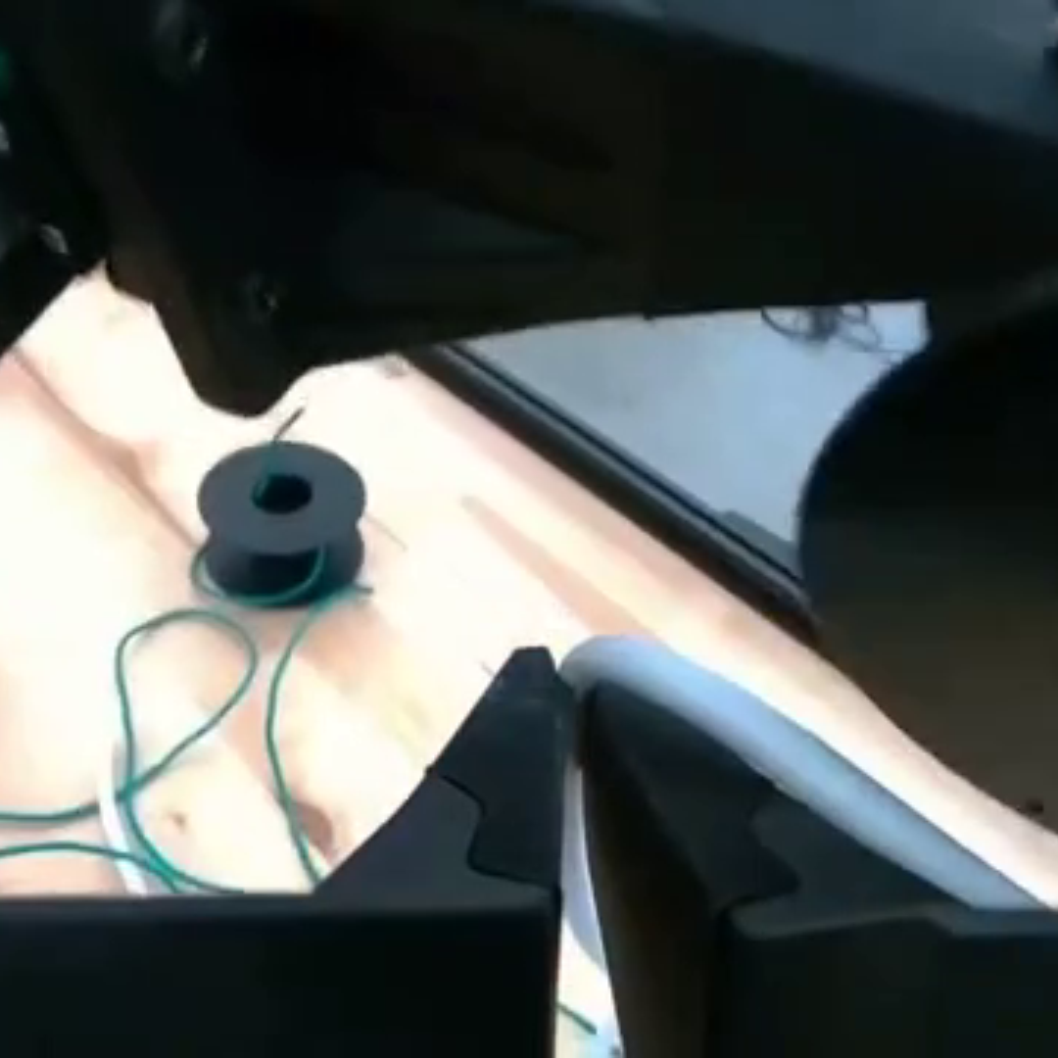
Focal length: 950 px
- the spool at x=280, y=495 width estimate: 59 mm
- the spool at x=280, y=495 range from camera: 398 mm
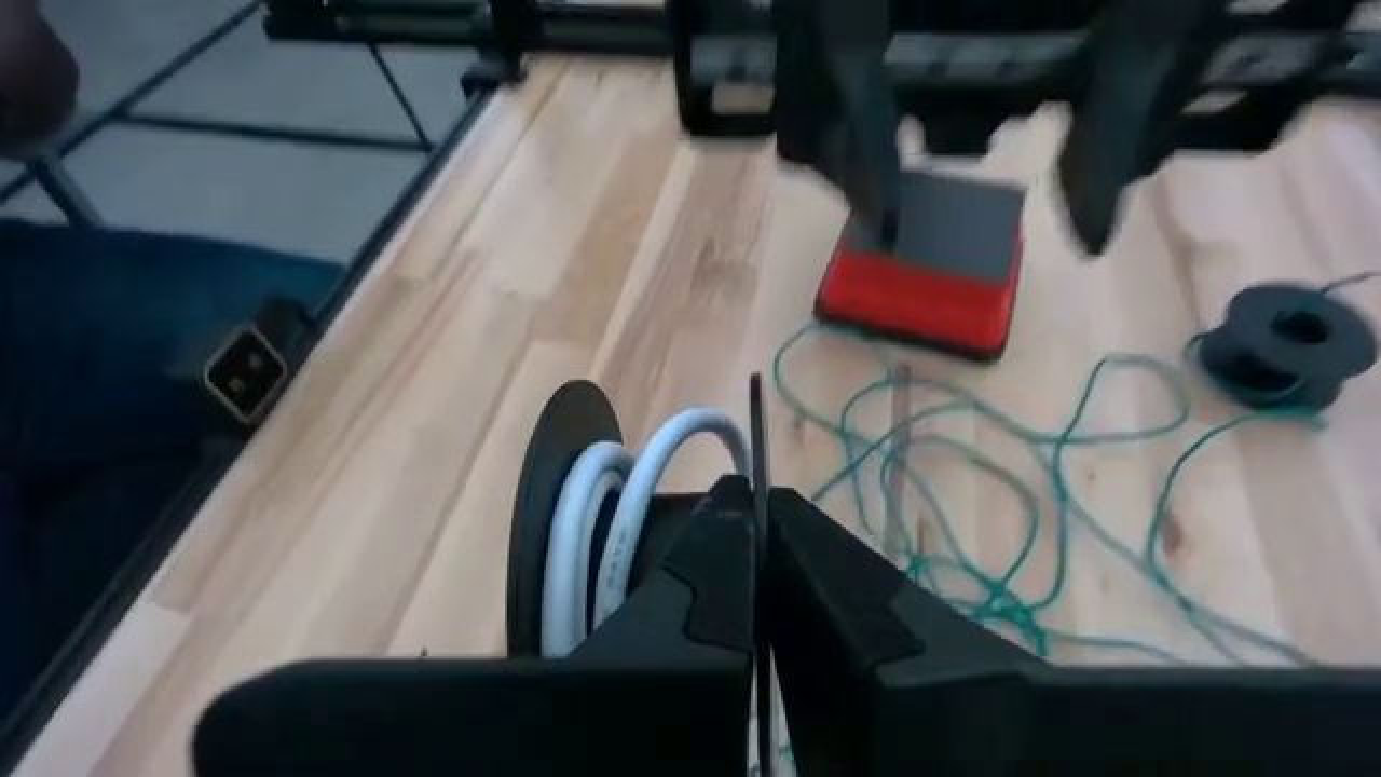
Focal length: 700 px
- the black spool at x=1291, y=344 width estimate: 72 mm
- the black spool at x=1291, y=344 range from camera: 357 mm
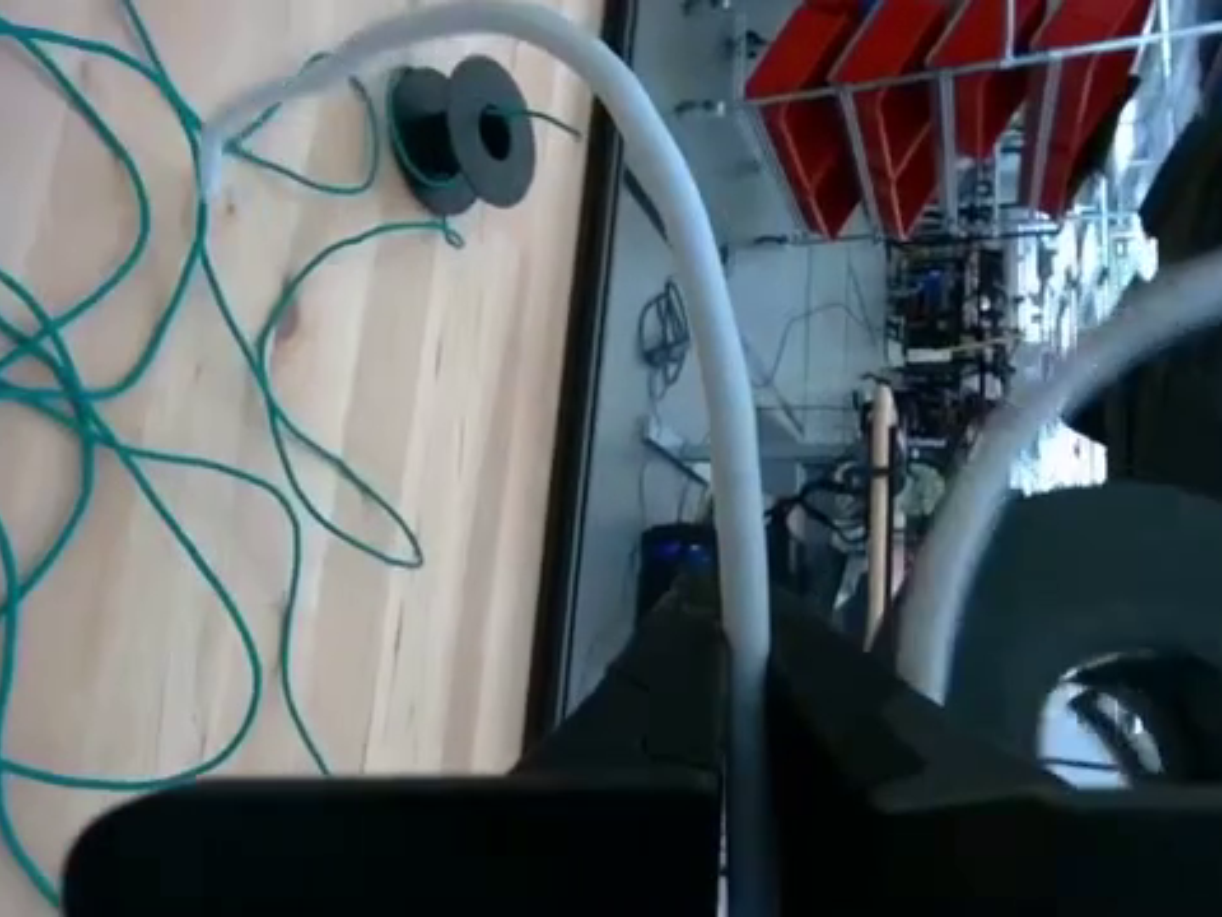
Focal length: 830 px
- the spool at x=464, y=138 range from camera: 365 mm
